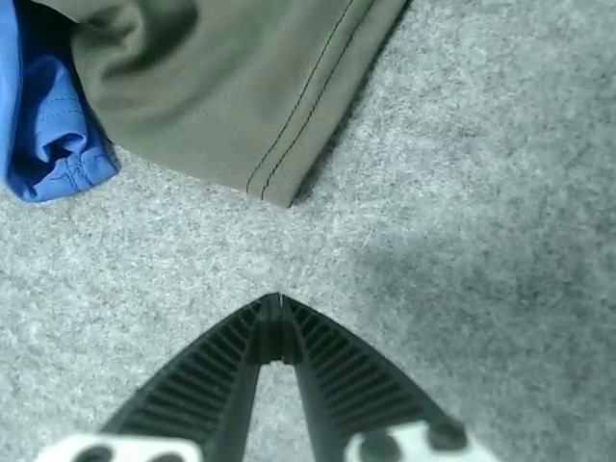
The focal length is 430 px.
[INFO] depth to the spot at pixel 40,339: 20 cm
[INFO] spatial distance the blue shirt at 43,125 to the spot at pixel 40,339: 10 cm
[INFO] far object the spot at pixel 355,410 vs the spot at pixel 131,38: the spot at pixel 131,38
